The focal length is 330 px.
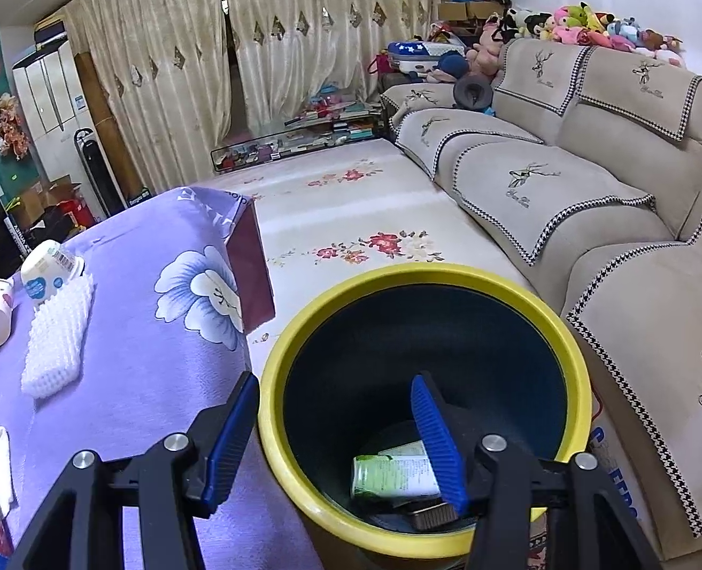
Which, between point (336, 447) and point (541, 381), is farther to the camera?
point (336, 447)

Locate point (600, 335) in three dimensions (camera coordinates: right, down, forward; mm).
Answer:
(522, 97, 536)

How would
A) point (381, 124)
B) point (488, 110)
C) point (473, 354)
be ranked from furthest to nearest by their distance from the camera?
point (381, 124) → point (488, 110) → point (473, 354)

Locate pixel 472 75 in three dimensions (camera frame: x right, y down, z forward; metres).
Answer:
(0.755, -1.281, 1.608)

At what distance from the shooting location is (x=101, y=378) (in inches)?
6.81

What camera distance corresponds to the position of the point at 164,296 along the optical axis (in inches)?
9.12

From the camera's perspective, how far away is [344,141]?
2.156 metres

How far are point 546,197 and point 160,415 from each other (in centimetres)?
93.3

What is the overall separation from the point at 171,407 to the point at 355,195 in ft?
4.700

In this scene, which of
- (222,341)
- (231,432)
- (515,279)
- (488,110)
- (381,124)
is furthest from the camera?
(381,124)

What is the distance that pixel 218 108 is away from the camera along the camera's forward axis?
86.06 inches

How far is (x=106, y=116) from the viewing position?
1.836 m

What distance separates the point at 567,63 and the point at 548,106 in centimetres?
25.8

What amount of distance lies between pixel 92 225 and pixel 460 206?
2373mm

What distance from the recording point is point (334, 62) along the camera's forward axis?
7.011 feet

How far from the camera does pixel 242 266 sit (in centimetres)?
47.4

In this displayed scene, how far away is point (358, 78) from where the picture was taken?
7.355 feet

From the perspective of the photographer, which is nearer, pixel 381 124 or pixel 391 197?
pixel 391 197

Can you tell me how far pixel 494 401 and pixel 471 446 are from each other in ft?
0.832

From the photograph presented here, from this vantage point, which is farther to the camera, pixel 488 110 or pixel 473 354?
pixel 488 110

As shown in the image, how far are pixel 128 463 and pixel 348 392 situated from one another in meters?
0.265

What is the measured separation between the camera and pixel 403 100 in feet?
5.536

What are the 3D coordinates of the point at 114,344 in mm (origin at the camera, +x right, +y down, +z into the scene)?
(-176, 43, 197)
